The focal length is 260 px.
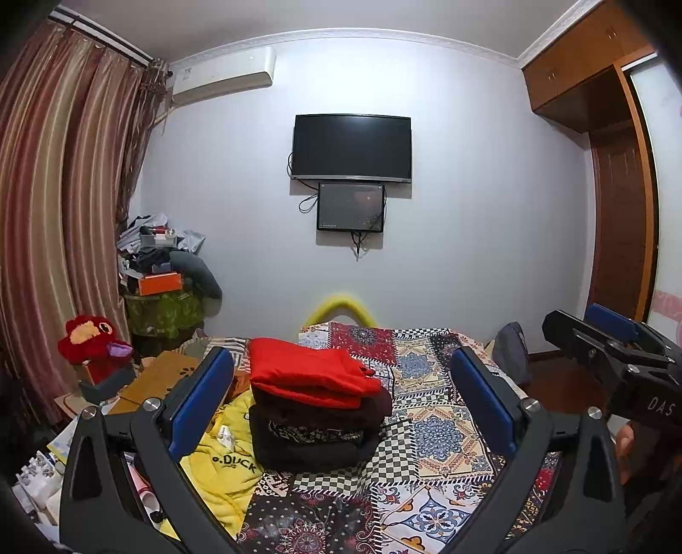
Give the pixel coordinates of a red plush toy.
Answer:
(91, 340)

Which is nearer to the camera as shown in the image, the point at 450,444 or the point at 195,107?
the point at 450,444

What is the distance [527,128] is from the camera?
1359 mm

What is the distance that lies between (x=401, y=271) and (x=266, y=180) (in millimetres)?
1042

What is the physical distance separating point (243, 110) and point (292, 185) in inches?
27.46

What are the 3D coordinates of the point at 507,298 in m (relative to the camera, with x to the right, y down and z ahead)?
(1.192, 0.165, 1.606)

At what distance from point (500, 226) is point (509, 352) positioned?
0.85 m

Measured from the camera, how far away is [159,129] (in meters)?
1.48

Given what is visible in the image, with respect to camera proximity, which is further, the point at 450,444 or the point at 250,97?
the point at 250,97

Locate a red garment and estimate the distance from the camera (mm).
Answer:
[307,370], 409 mm

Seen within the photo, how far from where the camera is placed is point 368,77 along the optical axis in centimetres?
137.6

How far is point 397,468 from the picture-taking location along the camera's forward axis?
39.4 cm

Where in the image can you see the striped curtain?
(55, 192)

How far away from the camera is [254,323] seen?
174.0 centimetres

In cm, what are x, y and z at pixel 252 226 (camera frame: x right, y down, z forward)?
(-57.6, -31.7, 161.6)

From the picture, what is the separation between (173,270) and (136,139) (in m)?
1.12

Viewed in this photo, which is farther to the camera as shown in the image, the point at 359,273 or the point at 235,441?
the point at 359,273

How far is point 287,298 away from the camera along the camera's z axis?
66.68 inches

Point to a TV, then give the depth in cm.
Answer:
(351,147), 142.5 cm

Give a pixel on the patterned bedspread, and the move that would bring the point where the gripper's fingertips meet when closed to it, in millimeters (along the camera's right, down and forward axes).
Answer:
[439,430], offset (221, 317, 355)

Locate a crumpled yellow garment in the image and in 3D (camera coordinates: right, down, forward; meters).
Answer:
(226,464), at (-0.221, 0.365, 0.369)

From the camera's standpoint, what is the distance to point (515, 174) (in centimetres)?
144.1

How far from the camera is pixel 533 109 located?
1.30 metres
